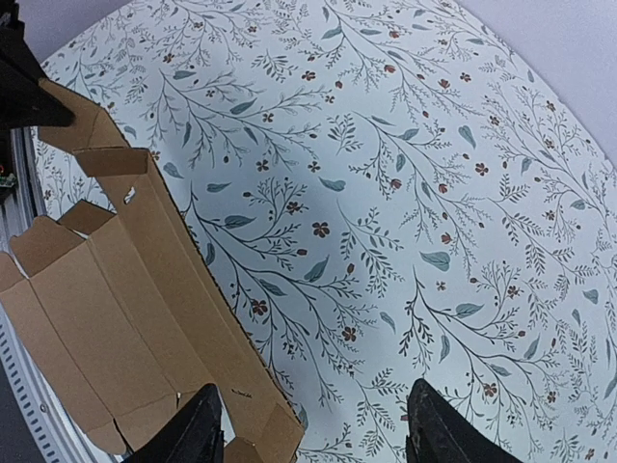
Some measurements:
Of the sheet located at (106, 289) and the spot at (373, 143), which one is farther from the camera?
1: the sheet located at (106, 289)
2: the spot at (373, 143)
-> 2: the spot at (373, 143)
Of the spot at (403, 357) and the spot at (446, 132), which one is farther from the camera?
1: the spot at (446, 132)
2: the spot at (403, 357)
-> 1: the spot at (446, 132)
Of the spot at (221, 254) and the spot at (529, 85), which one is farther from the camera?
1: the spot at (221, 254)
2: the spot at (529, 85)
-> 2: the spot at (529, 85)
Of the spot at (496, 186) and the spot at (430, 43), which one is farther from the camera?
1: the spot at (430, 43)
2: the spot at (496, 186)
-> 1: the spot at (430, 43)
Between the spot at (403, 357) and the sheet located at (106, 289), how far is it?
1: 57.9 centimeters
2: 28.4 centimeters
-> 2: 28.4 centimeters
